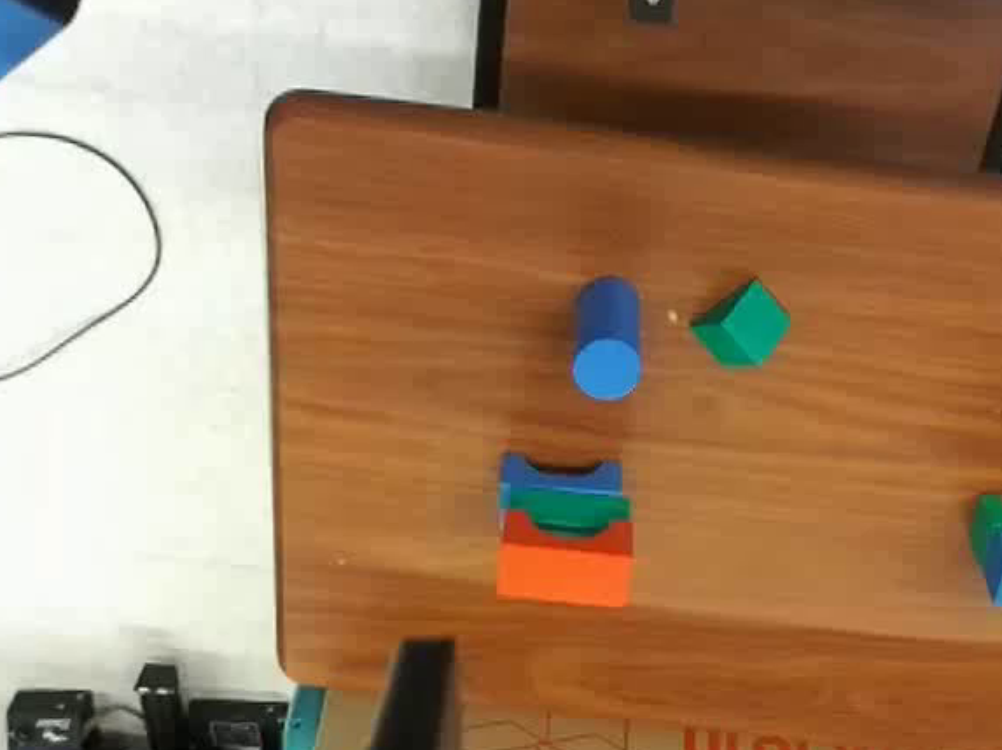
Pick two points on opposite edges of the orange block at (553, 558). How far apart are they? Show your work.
Actual size ≈ 6.4 cm
Edge pixels: (501, 553), (631, 566)
Size in pixels = √((631 − 501)² + (566 − 553)²) = 131 px
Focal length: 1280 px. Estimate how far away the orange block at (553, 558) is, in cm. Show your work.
Distance from the camera = focal length × actual size / size in pixels = 1280 × 6.4 / 131 = 62.5 cm
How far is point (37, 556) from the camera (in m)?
1.69
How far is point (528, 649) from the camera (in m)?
0.74
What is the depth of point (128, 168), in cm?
135.5
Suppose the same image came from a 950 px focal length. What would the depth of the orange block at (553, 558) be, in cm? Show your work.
Distance from the camera = focal length × actual size / size in pixels = 950 × 6.4 / 131 = 46.4 cm
